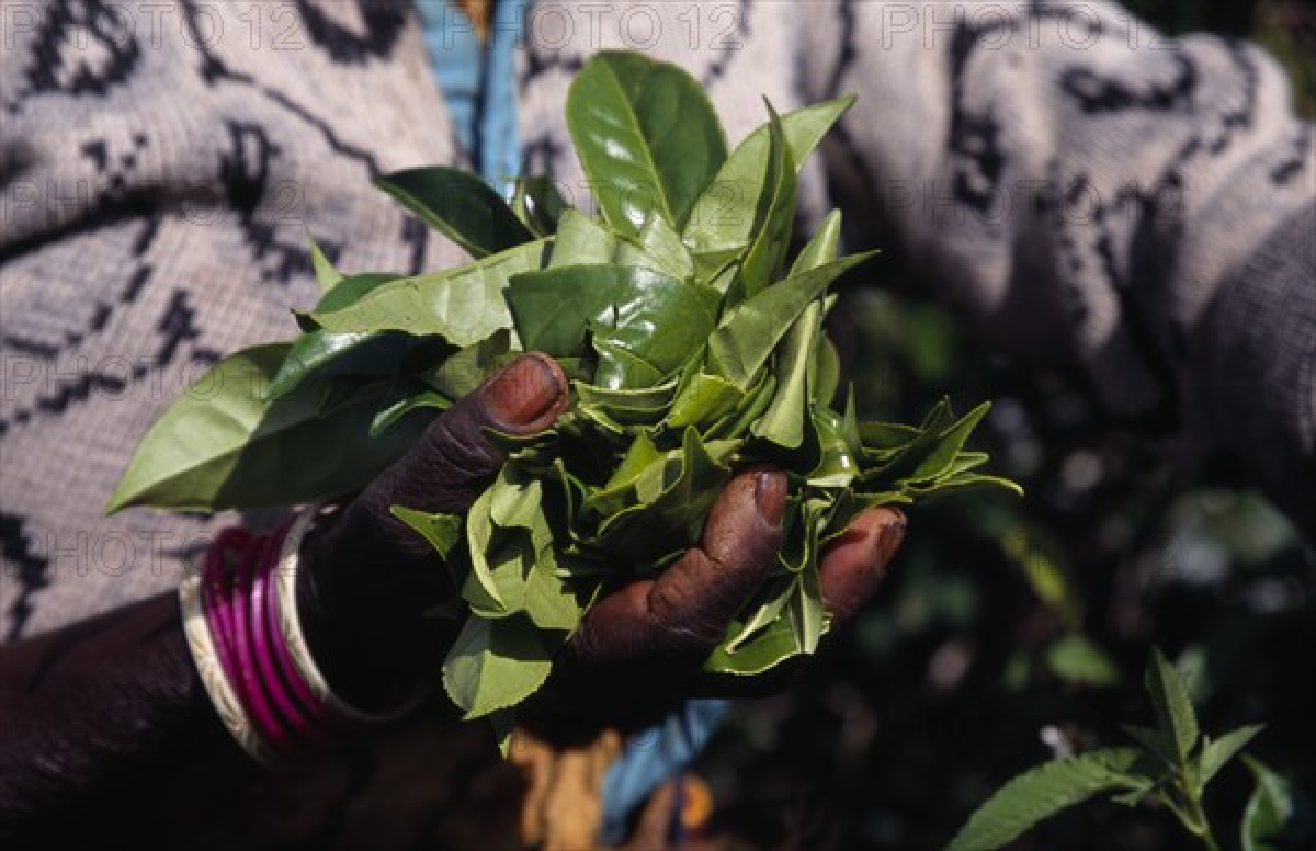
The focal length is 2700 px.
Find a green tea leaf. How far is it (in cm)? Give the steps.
Position in the image: (262, 441)
Opposite edges: (128, 466), (420, 424)
Size in the image = √((420 - 128)² + (466 - 424)²) = 295 px
Actual size ≈ 7.7 cm
Distance = focal length · actual size / size in the image = 2700 · 7.7 / 295 = 70.5 cm
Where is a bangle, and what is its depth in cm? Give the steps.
Position in the image: (264, 648)
Opposite edges: (222, 531), (301, 753)
Size in the image = √((301 - 222)² + (753 - 531)²) = 236 px
Actual size ≈ 6.3 cm
Distance = focal length · actual size / size in the image = 2700 · 6.3 / 236 = 72.1 cm
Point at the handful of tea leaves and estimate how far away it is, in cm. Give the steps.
Position in the image: (630, 356)
Opposite edges: (110, 501), (985, 409)
Size in the image = √((985 - 110)² + (501 - 409)²) = 880 px
Actual size ≈ 21.4 cm
Distance = focal length · actual size / size in the image = 2700 · 21.4 / 880 = 65.7 cm
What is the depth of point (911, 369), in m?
1.061
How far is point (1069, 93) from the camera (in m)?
0.890
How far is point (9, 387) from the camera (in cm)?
79.2
